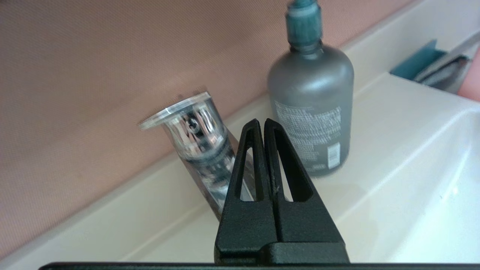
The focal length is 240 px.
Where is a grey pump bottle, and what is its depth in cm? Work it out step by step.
Position in the image: (310, 76)
Endpoints: (267, 86), (352, 90)
Apparent span = sqrt((352 - 267)**2 + (90 - 86)**2) = 85 px
Actual span ~ 7.3 cm
Distance = focal length * actual span / apparent span = 240 * 7.3 / 85 = 20.6 cm
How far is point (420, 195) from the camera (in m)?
0.297
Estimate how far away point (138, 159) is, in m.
0.254
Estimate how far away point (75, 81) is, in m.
0.189
